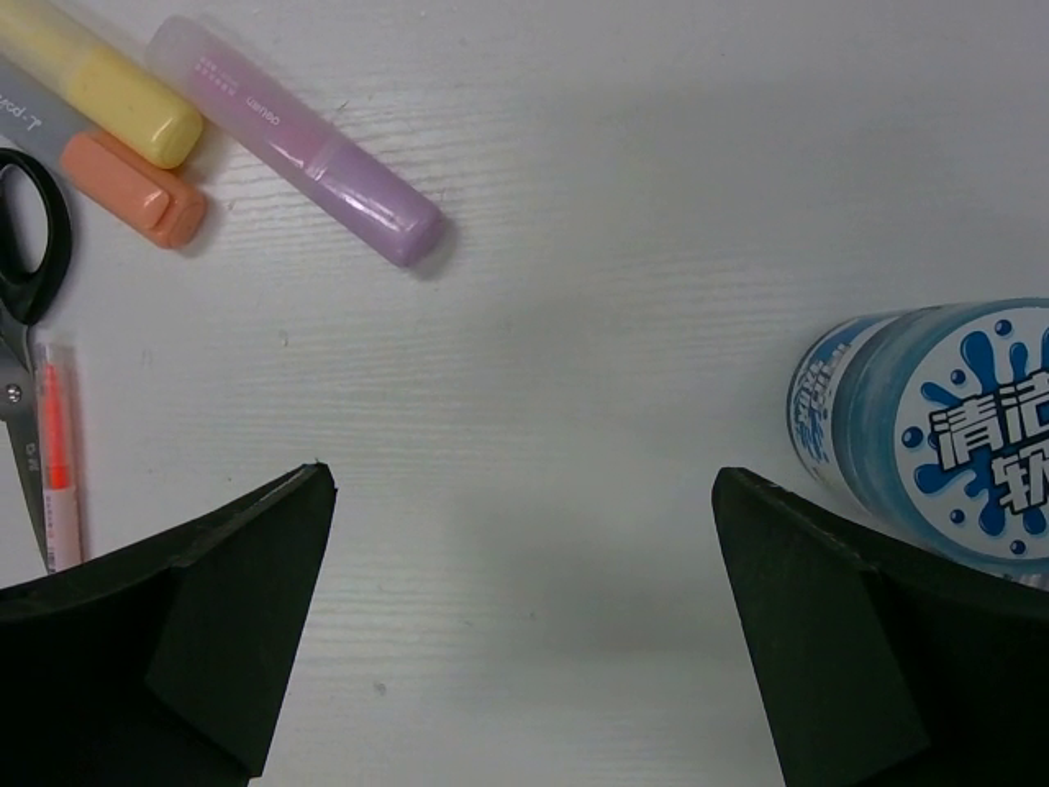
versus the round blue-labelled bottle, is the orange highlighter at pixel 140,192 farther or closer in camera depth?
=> farther
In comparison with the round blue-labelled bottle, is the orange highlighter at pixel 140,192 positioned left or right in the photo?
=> left
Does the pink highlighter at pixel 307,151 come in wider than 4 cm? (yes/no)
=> no
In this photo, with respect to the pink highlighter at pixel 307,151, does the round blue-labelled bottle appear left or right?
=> right
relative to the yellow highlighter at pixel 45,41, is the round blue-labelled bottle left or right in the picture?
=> right
